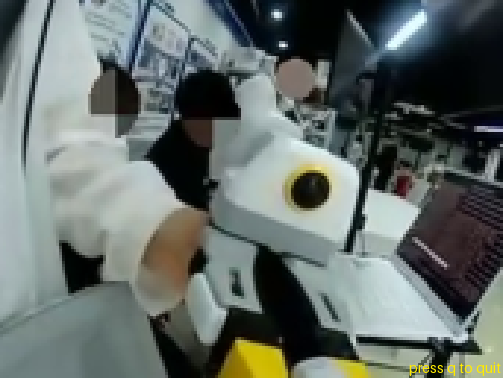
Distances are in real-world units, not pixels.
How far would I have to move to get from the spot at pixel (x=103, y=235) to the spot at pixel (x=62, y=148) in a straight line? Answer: 92mm
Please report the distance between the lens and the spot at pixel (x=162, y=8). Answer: 2765mm
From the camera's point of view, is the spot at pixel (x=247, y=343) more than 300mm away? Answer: no
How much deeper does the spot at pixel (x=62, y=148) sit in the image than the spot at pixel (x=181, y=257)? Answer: 44mm
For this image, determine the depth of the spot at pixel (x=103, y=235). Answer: 307mm
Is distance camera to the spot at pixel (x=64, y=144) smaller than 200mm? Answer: no
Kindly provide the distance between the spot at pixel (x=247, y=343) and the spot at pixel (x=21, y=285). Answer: 197mm
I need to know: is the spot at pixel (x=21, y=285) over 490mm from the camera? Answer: no
